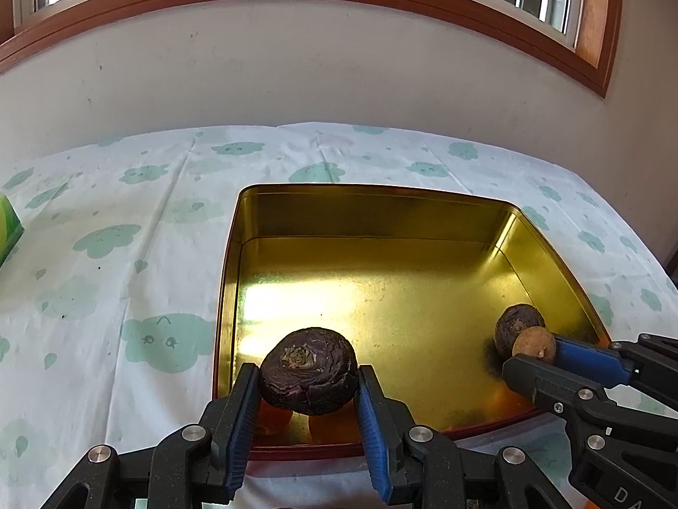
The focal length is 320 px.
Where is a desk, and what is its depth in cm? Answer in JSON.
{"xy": [60, 270], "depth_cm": 21.7}
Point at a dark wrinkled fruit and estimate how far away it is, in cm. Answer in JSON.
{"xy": [308, 372], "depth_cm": 10.6}
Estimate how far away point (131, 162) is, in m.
0.351
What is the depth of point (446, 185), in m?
0.346
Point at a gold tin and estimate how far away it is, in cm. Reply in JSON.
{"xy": [382, 208], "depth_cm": 23.5}
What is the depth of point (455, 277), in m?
0.235
